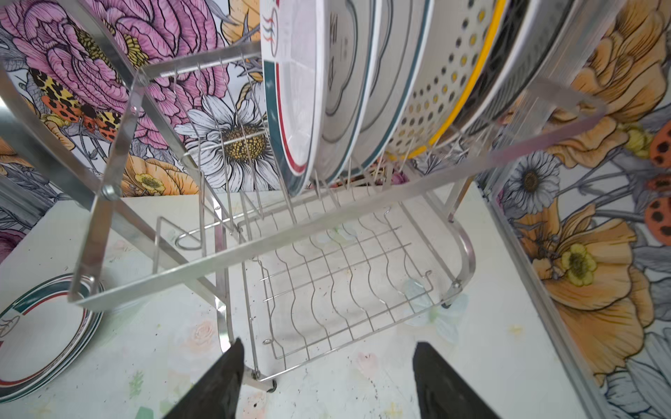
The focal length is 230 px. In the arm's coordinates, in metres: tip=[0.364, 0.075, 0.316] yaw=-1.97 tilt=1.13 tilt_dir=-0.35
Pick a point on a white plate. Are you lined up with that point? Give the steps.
White plate: pixel (355, 16)
Where the gripper would land, going straight down: (344, 399)
Error right in the picture ≈ 0.022 m
Error up in the picture ≈ 0.158 m
Picture right, in the arm's axes = (cos(yaw), sin(yaw)) = (cos(-1.97), sin(-1.97)) = (-0.389, -0.921)
Picture up, in the arm's axes = (-sin(yaw), cos(yaw)) = (0.921, -0.389)
Move = error right * picture right + error up * picture up = 0.022 * (-0.389, -0.921) + 0.158 * (0.921, -0.389) = (0.137, -0.082) m
Target = tip + move = (0.364, 0.075) + (0.137, -0.082) = (0.501, -0.007) m
Distance to move = sqrt(0.137^2 + (-0.082)^2) = 0.160 m
Lined up (within 0.02 m)? 0.160 >= 0.02, so no
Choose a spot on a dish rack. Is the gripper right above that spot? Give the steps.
Dish rack: pixel (325, 300)
Where the gripper would land, going straight down: (344, 399)
Error right in the picture ≈ -0.029 m
Error up in the picture ≈ 0.136 m
Picture right, in the arm's axes = (cos(yaw), sin(yaw)) = (cos(-1.97), sin(-1.97)) = (-0.389, -0.921)
Picture up, in the arm's axes = (-sin(yaw), cos(yaw)) = (0.921, -0.389)
Move = error right * picture right + error up * picture up = -0.029 * (-0.389, -0.921) + 0.136 * (0.921, -0.389) = (0.137, -0.026) m
Target = tip + move = (0.364, 0.075) + (0.137, -0.026) = (0.501, 0.049) m
Distance to move = sqrt(0.137^2 + (-0.026)^2) = 0.139 m
Lined up (within 0.02 m)? 0.139 >= 0.02, so no
